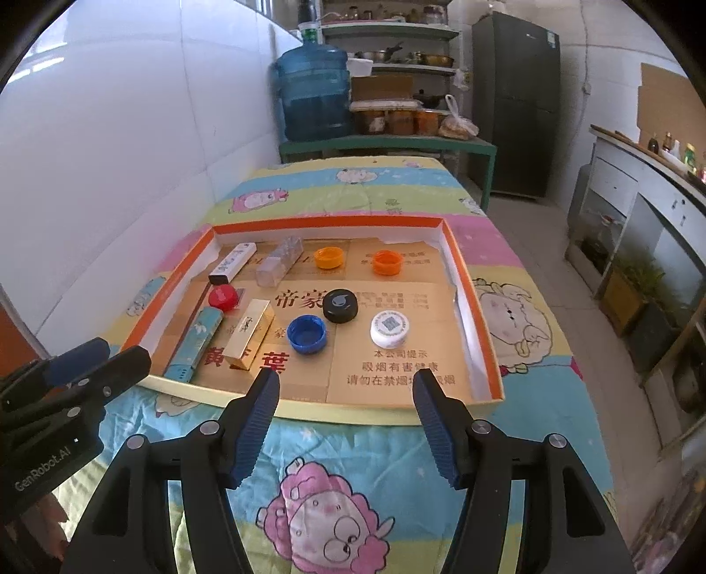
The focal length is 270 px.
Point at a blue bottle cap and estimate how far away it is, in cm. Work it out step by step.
Pixel: (307, 330)
Edges: (287, 334), (326, 334)
Apparent span = 326 - 287 = 39 px
Actual span ≈ 3.1 cm
Depth = focal length × actual span / apparent span = 270 × 3.1 / 39 = 21.5 cm
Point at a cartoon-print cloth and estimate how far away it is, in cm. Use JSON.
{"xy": [332, 499], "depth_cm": 13.0}
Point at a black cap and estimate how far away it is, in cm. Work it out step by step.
Pixel: (339, 301)
Edges: (322, 306), (357, 306)
Apparent span = 357 - 322 = 35 px
Actual span ≈ 2.9 cm
Depth = focal length × actual span / apparent span = 270 × 2.9 / 35 = 22.4 cm
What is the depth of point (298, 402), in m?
0.146
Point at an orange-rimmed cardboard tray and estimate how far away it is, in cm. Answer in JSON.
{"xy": [356, 381], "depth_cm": 18.8}
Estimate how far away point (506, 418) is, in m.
0.156
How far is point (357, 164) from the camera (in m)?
0.596
